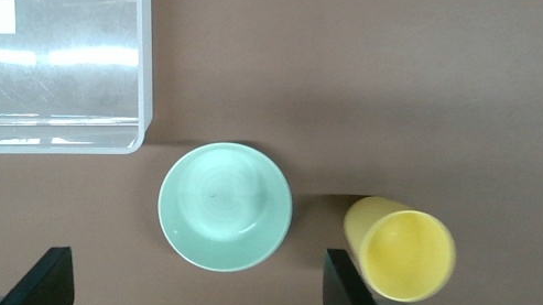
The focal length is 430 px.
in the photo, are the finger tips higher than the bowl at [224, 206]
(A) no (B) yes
(A)

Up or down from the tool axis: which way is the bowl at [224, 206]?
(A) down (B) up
(A)

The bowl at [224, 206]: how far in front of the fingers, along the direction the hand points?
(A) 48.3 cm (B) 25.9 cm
(B)

